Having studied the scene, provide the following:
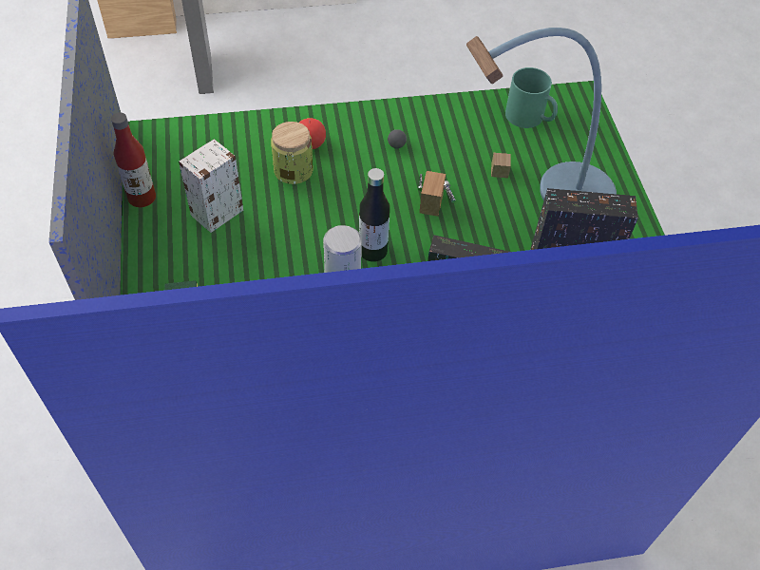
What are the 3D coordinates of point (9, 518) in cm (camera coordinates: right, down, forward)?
(-94.6, 59.5, 219.1)

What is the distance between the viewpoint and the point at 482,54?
1.473 metres

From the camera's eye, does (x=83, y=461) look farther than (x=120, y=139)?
No

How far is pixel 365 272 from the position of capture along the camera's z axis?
1.034m

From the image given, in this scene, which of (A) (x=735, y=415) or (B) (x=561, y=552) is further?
(B) (x=561, y=552)

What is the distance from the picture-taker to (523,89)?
203.6 cm

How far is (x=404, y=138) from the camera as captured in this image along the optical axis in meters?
1.939

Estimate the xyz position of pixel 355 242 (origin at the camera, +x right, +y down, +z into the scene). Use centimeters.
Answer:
(-4.7, -8.2, 166.2)

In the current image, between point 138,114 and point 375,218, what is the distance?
66.92 inches

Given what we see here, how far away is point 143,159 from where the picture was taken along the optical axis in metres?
1.754

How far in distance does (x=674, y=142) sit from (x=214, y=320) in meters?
2.429

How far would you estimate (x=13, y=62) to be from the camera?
319.5cm

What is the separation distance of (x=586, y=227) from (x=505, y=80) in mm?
1719

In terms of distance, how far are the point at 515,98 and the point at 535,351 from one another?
90.5 centimetres

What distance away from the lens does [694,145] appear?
119.99 inches

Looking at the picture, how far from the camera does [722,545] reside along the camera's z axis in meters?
2.206

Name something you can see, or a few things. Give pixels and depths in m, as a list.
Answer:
- jar (292, 152): 1.812 m
- box (212, 185): 1.712 m

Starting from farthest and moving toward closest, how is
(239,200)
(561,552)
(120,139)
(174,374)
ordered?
(561,552)
(239,200)
(120,139)
(174,374)
